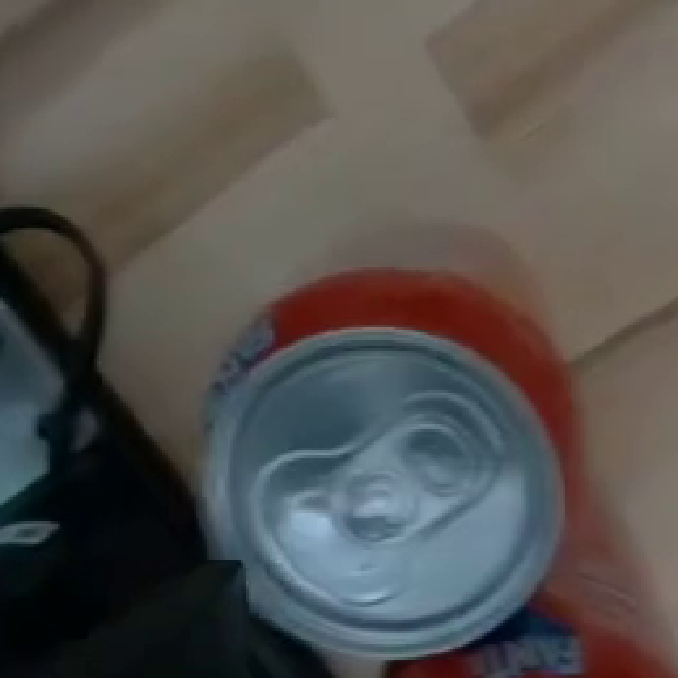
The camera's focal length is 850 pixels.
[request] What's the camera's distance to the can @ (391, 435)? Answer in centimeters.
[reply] 12.9 centimeters from the camera.
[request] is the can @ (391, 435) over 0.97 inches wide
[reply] Yes.
